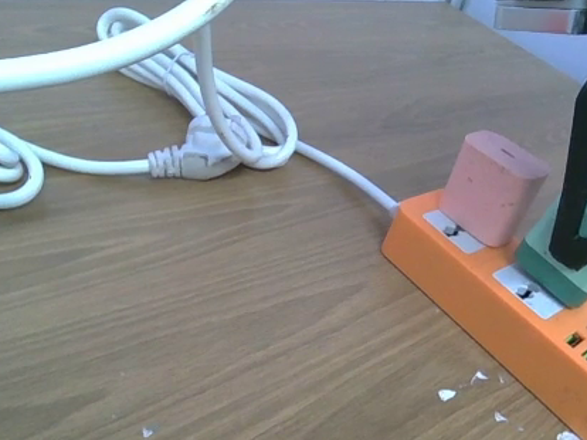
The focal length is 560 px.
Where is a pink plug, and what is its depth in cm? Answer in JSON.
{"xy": [494, 183], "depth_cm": 26.0}
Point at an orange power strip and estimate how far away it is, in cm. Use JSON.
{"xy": [586, 365], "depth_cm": 24.1}
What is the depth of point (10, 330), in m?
0.221
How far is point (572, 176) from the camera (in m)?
0.222
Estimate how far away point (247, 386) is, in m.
0.229
